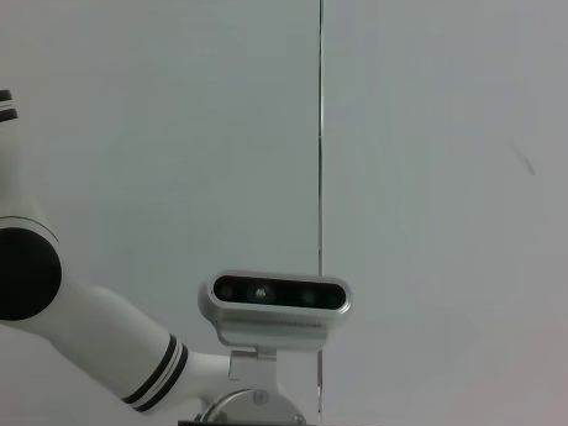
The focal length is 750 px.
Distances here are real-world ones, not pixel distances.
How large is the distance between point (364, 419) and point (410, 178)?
26.6 centimetres

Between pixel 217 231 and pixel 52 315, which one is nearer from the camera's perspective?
pixel 52 315

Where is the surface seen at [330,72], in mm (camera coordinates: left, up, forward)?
(-52, 158, 838)

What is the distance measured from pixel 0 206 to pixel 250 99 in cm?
39.3

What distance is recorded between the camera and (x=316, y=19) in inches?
33.08

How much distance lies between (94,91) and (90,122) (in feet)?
0.114

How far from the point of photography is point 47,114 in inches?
31.93

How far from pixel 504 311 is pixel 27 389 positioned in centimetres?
52.2

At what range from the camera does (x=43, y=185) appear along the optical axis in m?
0.806

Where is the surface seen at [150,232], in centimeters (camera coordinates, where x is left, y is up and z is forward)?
(14.7, -2.2, 81.3)

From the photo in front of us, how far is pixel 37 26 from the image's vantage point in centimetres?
81.5

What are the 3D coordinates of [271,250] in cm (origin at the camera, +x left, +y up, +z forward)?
(1.4, -4.1, 82.1)

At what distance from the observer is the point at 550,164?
84.3cm

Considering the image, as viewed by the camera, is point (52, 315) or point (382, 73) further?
point (382, 73)

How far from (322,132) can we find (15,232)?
0.426 metres

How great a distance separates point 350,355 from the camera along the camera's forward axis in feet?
2.684

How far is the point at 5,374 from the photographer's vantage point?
0.802m

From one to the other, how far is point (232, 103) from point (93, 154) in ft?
0.538

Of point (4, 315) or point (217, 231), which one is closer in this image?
point (4, 315)

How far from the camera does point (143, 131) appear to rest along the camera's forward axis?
819 millimetres

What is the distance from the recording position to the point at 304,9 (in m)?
0.840
